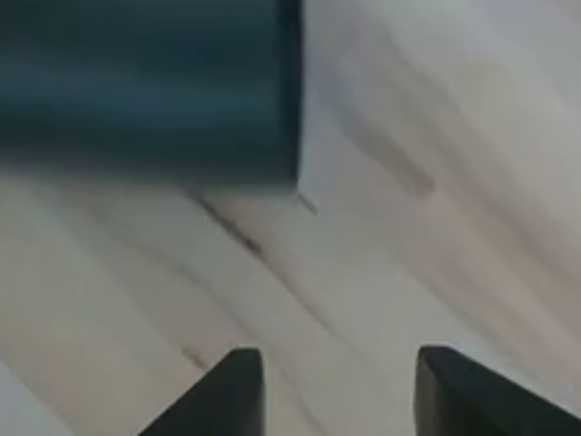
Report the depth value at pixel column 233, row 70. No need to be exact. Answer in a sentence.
The z-distance from the camera to pixel column 233, row 70 is 7 inches.
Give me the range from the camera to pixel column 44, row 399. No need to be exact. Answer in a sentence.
From the lens, pixel column 44, row 399 is about 10 inches away.
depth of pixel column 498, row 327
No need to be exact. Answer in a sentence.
The camera sees pixel column 498, row 327 at a depth of 10 inches.
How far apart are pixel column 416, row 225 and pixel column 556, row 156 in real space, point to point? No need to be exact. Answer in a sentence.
A straight line from pixel column 416, row 225 to pixel column 556, row 156 would be 2 inches long.
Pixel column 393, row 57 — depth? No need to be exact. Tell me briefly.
Pixel column 393, row 57 sits 9 inches from the camera.
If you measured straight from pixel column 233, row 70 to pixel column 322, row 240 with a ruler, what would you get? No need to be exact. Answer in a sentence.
Pixel column 233, row 70 and pixel column 322, row 240 are 3 inches apart.
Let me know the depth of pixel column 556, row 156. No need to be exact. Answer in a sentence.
The distance between the lens and pixel column 556, row 156 is 10 inches.
